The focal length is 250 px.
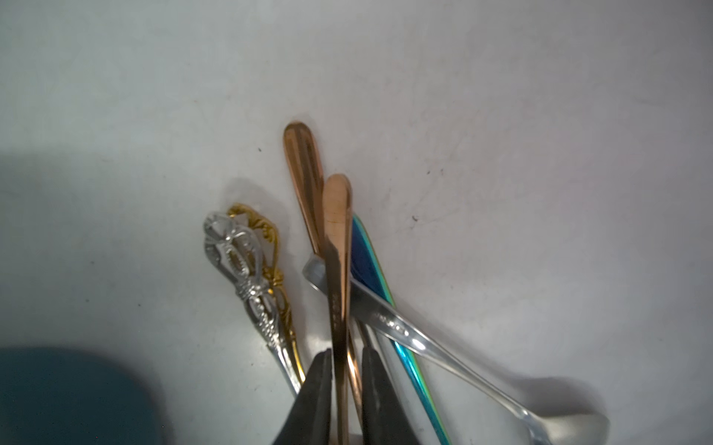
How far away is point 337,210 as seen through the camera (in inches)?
3.47

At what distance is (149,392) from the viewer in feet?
0.350

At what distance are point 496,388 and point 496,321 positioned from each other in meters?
0.032

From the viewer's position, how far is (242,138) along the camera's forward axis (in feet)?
0.283

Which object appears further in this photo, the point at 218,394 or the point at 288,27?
the point at 218,394

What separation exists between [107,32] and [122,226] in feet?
0.194

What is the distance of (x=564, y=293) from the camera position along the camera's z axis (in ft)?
0.339

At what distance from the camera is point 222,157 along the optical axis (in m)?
0.087

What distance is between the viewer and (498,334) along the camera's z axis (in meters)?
0.106

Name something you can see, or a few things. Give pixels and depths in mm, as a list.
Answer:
- storage box (69, 396): 103 mm

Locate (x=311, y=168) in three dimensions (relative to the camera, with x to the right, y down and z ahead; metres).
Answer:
(-0.012, -0.017, 0.086)

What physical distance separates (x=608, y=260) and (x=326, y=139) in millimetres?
121

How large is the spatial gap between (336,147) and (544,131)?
0.245ft

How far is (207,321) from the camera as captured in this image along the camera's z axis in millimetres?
100

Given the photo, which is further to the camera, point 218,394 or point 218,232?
point 218,394

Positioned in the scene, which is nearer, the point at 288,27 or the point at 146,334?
the point at 288,27

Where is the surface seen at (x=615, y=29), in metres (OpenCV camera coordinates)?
(0.090, -0.060, 0.083)

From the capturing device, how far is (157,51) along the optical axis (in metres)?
0.080
